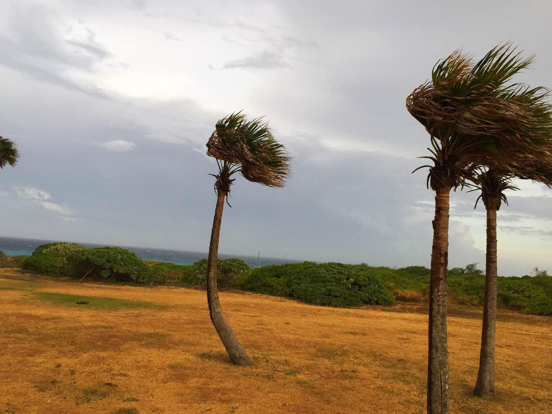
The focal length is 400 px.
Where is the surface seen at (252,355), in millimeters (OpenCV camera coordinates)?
(-595, 3755, 10125)

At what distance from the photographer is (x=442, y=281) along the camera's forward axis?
207 inches

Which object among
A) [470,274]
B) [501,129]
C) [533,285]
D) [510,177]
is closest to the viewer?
[501,129]

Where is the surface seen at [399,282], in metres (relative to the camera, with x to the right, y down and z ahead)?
(8.89, 5.41, 29.14)

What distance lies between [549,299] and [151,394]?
928 inches

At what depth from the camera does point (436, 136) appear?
5662mm

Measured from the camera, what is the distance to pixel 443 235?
17.6ft

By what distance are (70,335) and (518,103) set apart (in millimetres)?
11217

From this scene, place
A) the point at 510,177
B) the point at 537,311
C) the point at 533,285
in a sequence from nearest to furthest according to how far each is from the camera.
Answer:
the point at 510,177
the point at 537,311
the point at 533,285

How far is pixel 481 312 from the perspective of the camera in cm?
2226

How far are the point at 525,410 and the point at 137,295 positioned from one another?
1786 centimetres

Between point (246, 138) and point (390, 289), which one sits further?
point (390, 289)

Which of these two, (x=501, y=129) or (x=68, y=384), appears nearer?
(x=501, y=129)

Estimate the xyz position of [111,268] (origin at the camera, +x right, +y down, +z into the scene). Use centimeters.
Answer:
(-1143, 425, 2759)

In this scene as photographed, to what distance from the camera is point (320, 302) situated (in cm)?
2328

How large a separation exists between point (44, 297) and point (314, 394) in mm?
13870

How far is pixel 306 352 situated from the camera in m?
11.0

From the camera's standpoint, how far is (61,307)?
579 inches

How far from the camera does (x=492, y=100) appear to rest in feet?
16.7

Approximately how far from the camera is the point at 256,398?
23.8 ft

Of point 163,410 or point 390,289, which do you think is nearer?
point 163,410

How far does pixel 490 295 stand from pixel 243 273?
2182 centimetres

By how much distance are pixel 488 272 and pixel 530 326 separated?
12932mm
